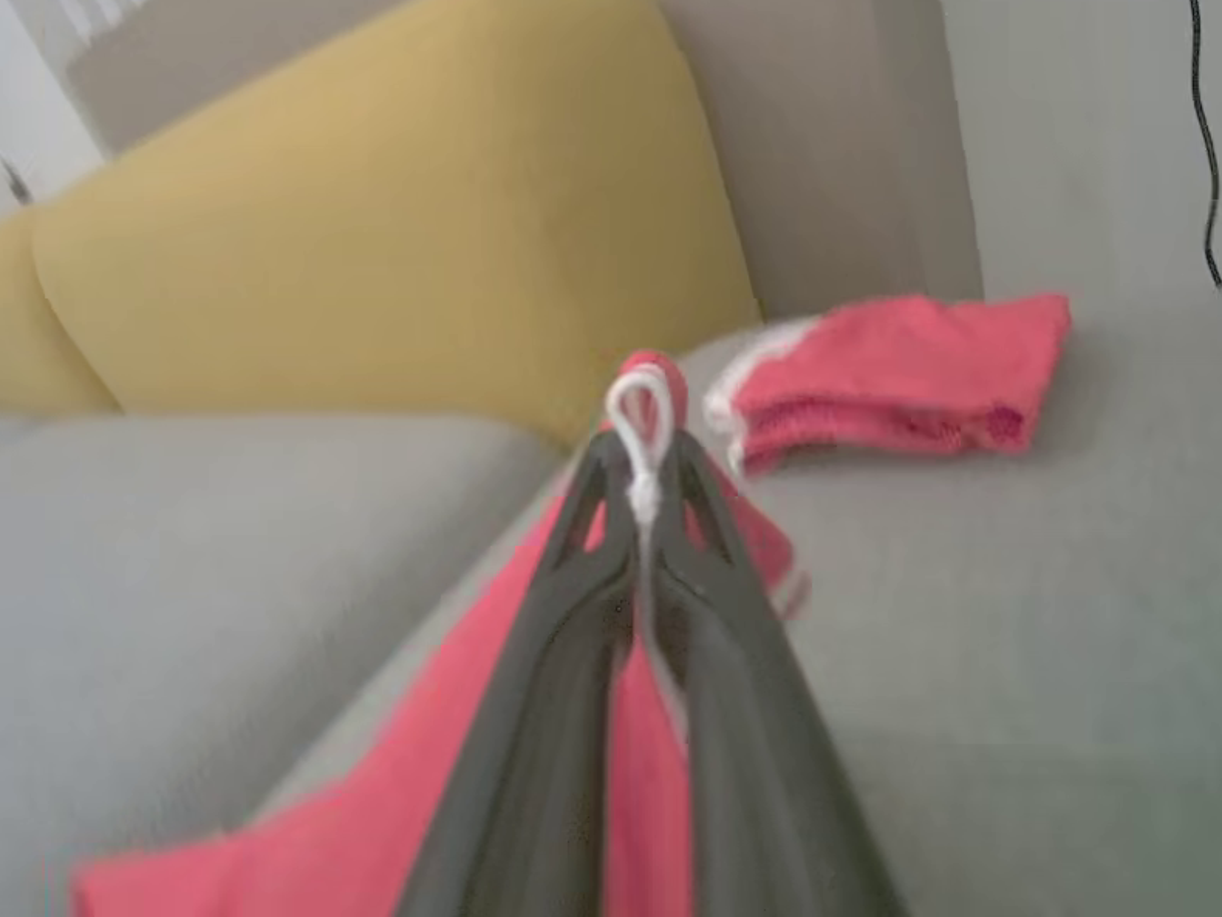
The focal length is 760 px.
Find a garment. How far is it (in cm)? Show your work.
Pixel: (910, 373)
Edges: (707, 395), (1056, 366)
Span in the image = √((1056 - 707)² + (395 - 366)²) = 350 px
Real span ≈ 15.9 cm
Distance from the camera = focal length · real span / span in the image = 760 · 15.9 / 350 = 34.5 cm
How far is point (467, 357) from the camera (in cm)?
71.3
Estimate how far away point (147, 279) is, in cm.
98.3
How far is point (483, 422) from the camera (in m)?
0.681
